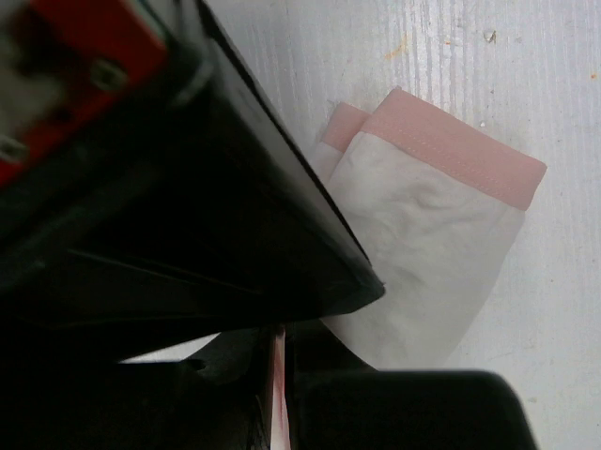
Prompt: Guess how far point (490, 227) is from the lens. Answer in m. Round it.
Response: 0.13 metres

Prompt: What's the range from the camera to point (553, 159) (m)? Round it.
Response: 0.13 metres

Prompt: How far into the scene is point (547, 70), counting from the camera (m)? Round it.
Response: 0.13 metres

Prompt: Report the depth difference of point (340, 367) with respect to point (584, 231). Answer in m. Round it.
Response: -0.07 metres

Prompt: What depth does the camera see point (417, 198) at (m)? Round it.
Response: 0.13 metres

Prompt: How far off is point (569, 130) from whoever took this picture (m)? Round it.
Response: 0.13 metres

